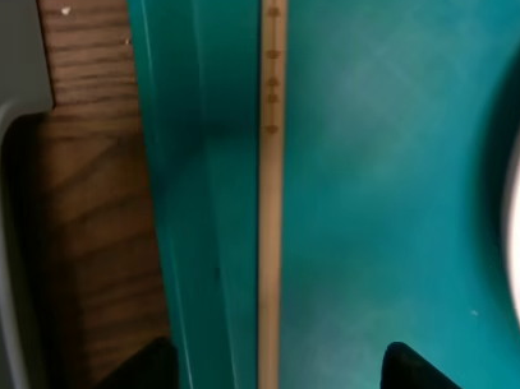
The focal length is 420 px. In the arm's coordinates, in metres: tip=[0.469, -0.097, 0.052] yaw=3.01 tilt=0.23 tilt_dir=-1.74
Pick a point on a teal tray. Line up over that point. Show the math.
Teal tray: pixel (422, 56)
Spot straight below the gripper: (278, 277)
Error right in the picture: about 0.044 m
Error up in the picture: about 0.073 m
Picture right, in the arm's axes = (cos(yaw), sin(yaw)) = (cos(3.01), sin(3.01)) = (-0.991, 0.131)
Picture up, in the arm's axes = (-sin(yaw), cos(yaw)) = (-0.131, -0.991)
Move = error right * picture right + error up * picture up = 0.044 * (-0.991, 0.131) + 0.073 * (-0.131, -0.991) = (-0.053, -0.067) m
Goal = tip + move = (0.469, -0.097) + (-0.053, -0.067) = (0.416, -0.164) m
Length of the move = sqrt((-0.053)^2 + (-0.067)^2) = 0.085 m
Lined up to begin with (within 0.02 m)? 0.085 >= 0.02, so no
